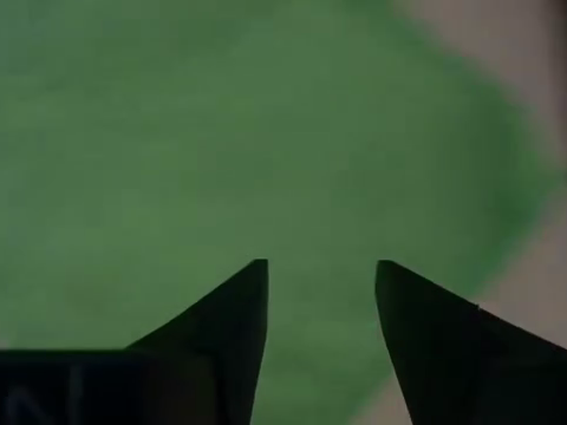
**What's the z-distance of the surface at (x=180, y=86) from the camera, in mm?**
152 millimeters

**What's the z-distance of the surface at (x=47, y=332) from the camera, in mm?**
158 millimeters

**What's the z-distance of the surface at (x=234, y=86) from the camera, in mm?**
150 millimeters

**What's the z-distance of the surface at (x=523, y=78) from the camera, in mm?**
143 millimeters

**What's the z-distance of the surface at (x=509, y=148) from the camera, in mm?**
144 millimeters

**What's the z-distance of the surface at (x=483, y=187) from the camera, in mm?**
146 millimeters

